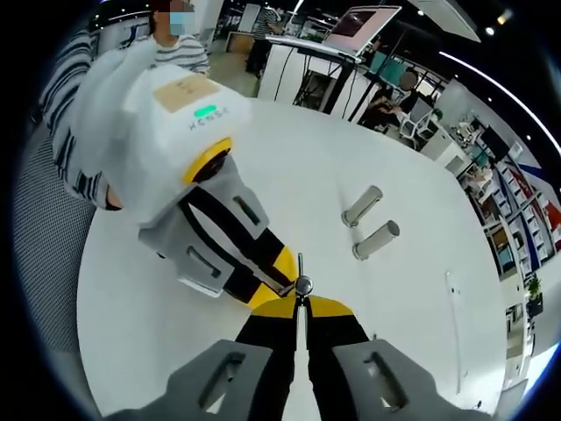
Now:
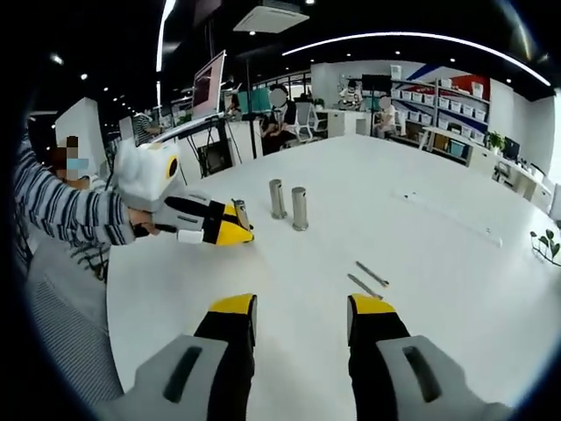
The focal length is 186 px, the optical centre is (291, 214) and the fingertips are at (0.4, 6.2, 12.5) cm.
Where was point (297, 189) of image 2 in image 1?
[393, 224]
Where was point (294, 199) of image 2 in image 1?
[382, 230]
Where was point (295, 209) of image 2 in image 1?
[373, 238]
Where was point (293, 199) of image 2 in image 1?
[381, 229]
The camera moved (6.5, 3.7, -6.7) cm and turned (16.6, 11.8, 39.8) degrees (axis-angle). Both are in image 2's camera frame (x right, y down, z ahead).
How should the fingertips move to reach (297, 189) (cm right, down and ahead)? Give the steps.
Same point in image 1: (393, 224)
Lens distortion: too large to triangulate
Estimated depth ~ 26.5 cm
Right of the camera = (x - centre x) * depth / focal length = (297 - 291) * 26.5 / 186 = 0.9 cm
Down from the camera = (y - centre y) * depth / focal length = (189 - 214) * 26.5 / 186 = -3.6 cm
Offset = (right, down, depth) - fingertips = (0.9, -3.6, 26.5) - (0.4, 6.2, 12.5) = (0.5, -9.8, 14.0) cm
Between the fingers? no
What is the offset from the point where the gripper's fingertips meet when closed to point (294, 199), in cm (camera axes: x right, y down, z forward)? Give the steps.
Same point in image 1: (382, 230)
Lens distortion: too large to triangulate
Estimated depth ~ 26.4 cm
Right of the camera = (x - centre x) * depth / focal length = (294 - 291) * 26.4 / 186 = 0.4 cm
Down from the camera = (y - centre y) * depth / focal length = (199 - 214) * 26.4 / 186 = -2.1 cm
Offset = (right, down, depth) - fingertips = (0.4, -2.1, 26.4) - (0.4, 6.2, 12.5) = (0.0, -8.3, 13.9) cm
Between the fingers? no
